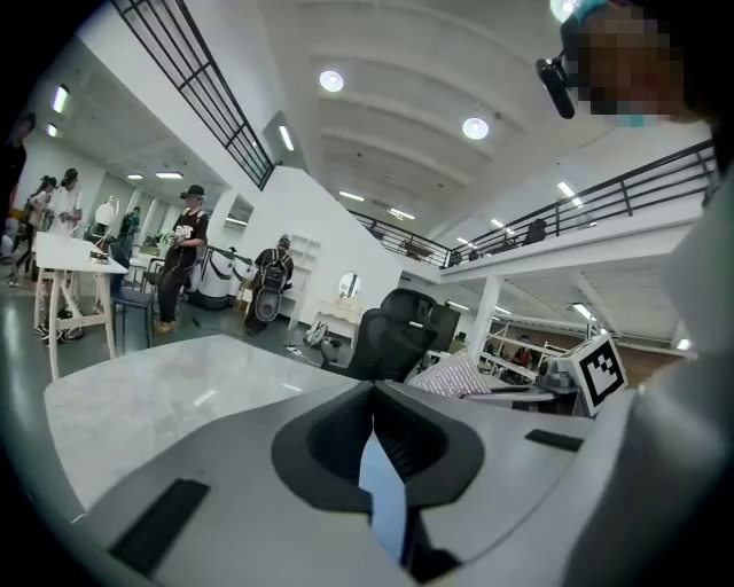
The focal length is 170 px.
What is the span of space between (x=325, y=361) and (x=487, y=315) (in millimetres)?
3447

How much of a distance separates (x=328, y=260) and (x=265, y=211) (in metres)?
1.93

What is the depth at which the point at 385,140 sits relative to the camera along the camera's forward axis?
3562 mm

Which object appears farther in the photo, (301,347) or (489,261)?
(489,261)

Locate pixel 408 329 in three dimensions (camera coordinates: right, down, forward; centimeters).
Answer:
(20.3, 17.2, 90.6)

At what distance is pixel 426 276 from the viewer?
5084mm

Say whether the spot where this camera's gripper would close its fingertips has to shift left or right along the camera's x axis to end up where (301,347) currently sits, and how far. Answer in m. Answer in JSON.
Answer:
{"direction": "left", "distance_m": 1.073}

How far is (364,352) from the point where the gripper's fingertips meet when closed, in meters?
0.82

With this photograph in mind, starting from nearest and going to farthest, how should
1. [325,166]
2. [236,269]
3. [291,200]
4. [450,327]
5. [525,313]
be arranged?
1. [450,327]
2. [236,269]
3. [291,200]
4. [525,313]
5. [325,166]

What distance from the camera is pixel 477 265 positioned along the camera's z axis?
3.63 metres

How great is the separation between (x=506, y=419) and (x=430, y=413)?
0.102ft

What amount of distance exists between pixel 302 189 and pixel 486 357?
5421mm

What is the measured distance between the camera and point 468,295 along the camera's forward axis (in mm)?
4932

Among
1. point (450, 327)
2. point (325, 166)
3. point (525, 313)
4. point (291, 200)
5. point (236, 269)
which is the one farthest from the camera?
point (325, 166)

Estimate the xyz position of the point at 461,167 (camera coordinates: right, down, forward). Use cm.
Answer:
(237.4, -340.9, 360.5)

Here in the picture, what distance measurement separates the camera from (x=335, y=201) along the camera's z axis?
3682 millimetres

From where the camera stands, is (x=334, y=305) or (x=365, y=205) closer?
(x=334, y=305)

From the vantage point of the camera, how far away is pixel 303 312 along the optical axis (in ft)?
11.15

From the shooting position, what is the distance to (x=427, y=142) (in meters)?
3.30

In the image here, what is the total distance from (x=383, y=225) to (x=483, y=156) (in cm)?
334.6

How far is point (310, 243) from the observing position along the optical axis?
351.8 cm

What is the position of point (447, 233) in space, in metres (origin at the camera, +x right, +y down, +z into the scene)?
(2.452, -2.057, 5.074)

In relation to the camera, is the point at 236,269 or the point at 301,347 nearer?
the point at 301,347

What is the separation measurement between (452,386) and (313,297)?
3518mm

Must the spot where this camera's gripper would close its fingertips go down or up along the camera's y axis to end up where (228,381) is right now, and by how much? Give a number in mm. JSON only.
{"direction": "down", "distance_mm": 167}

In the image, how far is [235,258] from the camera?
283.7 centimetres

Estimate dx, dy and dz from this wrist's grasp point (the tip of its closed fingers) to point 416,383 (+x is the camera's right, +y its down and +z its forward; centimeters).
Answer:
(4.7, 4.9, 8.1)
